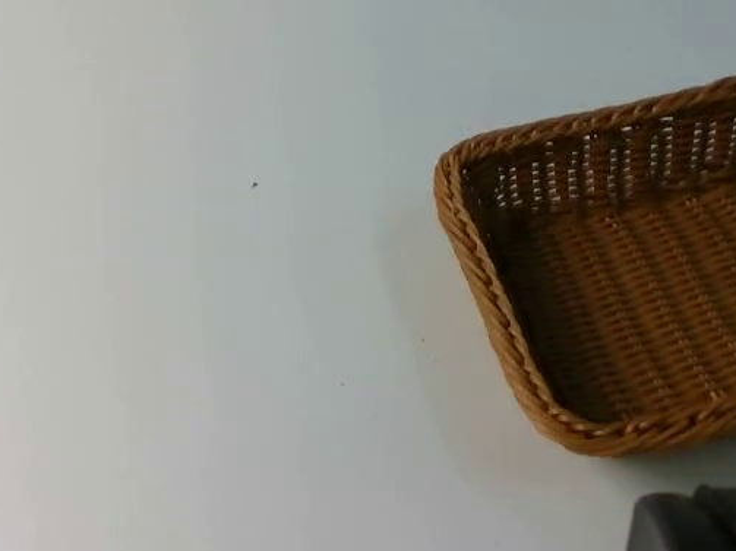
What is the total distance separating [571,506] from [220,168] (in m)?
0.300

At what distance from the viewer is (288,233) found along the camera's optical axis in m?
0.547

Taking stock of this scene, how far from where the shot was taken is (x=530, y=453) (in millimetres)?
459

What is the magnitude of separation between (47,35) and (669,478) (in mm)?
513

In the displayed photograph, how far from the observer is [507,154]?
504 mm

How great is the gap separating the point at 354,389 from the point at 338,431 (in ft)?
0.087

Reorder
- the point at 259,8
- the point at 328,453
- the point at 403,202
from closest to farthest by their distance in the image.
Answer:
the point at 328,453 < the point at 403,202 < the point at 259,8

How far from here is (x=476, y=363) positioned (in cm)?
49.1

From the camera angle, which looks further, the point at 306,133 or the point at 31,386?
the point at 306,133

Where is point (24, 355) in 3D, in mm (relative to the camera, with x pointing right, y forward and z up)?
(-190, 497, -45)

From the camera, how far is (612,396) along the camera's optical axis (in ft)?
1.528

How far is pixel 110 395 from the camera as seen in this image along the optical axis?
1.581ft

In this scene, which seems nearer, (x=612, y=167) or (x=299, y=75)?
(x=612, y=167)

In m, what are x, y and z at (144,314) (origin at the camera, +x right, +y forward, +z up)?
(-0.128, 0.513, -0.023)

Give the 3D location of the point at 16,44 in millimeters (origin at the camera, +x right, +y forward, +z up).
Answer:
(-251, 650, 165)

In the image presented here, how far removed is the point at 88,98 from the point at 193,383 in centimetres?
24.3

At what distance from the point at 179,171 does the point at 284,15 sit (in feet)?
0.539

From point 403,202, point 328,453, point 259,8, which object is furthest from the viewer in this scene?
point 259,8

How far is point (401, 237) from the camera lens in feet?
1.783

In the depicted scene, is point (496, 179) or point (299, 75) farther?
point (299, 75)

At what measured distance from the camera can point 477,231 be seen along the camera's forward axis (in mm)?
462

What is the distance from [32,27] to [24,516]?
380 mm

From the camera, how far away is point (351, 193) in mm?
565
